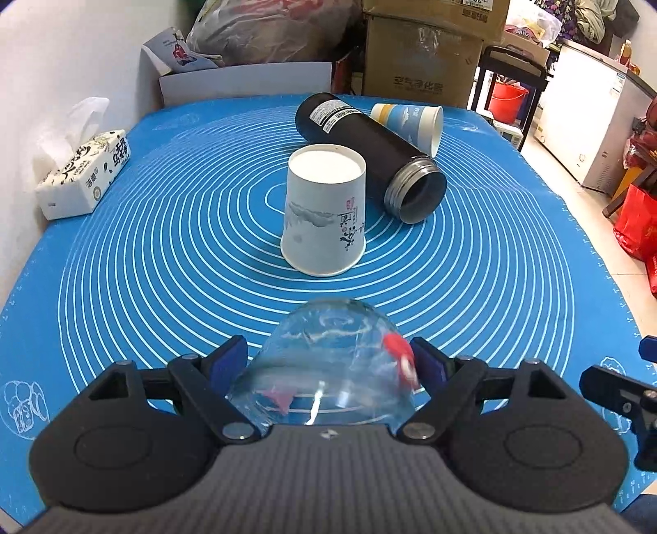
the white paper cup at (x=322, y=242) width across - 55 mm
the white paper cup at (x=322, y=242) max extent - 97 mm
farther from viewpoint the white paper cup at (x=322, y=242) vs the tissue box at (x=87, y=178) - The tissue box
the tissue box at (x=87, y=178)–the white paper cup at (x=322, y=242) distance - 285 mm
